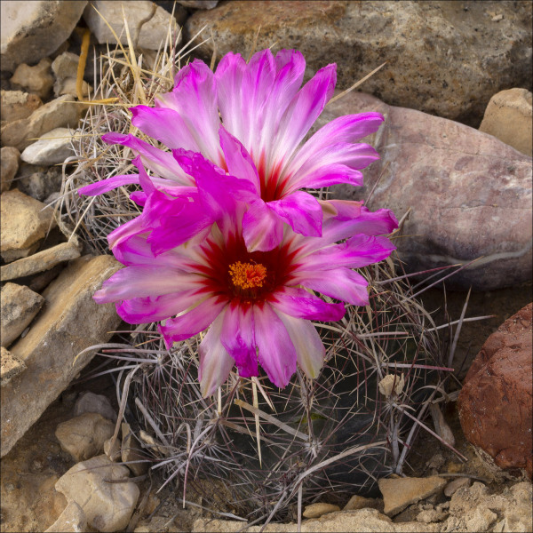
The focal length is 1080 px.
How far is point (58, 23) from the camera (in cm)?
40.0
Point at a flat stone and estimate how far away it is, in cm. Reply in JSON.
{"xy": [447, 194], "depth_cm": 35.4}
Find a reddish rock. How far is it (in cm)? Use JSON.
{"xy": [502, 394], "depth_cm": 29.5}
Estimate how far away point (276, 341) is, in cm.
25.9
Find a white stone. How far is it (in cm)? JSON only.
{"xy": [50, 147], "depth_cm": 37.3}
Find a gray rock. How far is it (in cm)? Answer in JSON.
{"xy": [408, 491], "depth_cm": 31.7}
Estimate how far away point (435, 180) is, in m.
0.357
